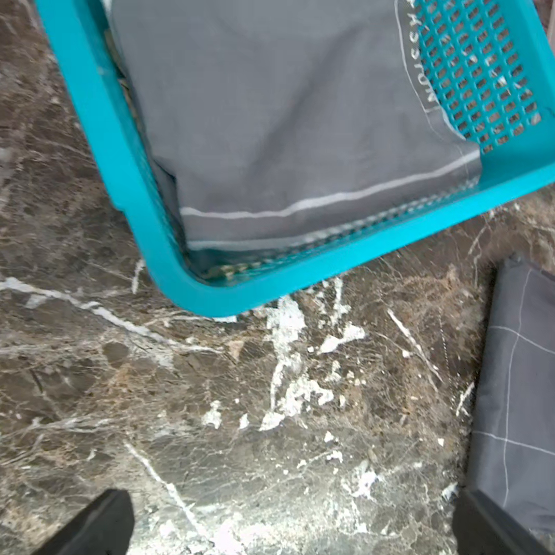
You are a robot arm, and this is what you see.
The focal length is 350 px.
Query: Right or left: which way to slide the gripper toward the teal plastic lattice-sided basket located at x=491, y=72?
Result: Confirmed: right.
Query: Compute the distance along the gripper's forward axis from the finger tips to the teal plastic lattice-sided basket. I need it in m. No need to be exact.
Result: It's 0.29 metres.
Query: Gripper frame: the teal plastic lattice-sided basket's up/down offset from the tool axis? I need it in m. No need to be exact.
Result: Looks like 0.12 metres up.
